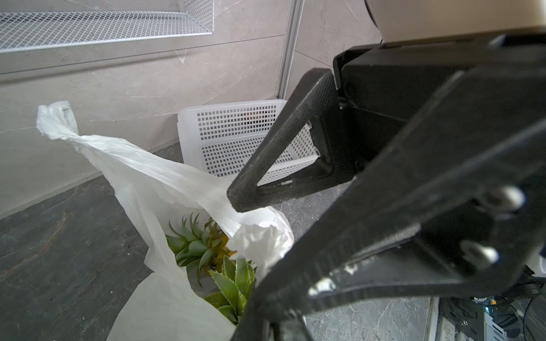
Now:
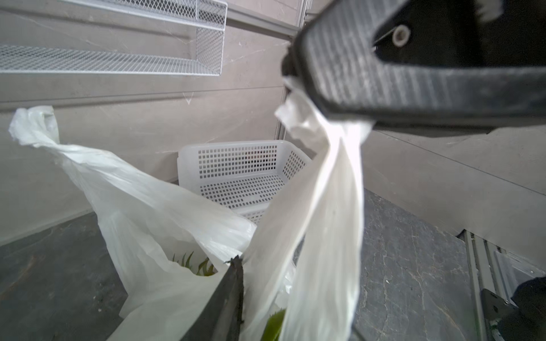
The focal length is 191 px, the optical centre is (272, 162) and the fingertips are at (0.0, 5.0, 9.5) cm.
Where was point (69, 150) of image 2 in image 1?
[91, 139]
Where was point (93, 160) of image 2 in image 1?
[113, 147]
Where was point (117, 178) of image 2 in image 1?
[134, 161]
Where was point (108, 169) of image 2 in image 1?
[126, 153]
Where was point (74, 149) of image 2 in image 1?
[95, 139]
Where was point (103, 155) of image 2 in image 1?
[120, 142]
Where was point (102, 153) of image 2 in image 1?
[119, 141]
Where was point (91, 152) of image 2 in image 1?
[110, 140]
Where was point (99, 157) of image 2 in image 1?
[117, 144]
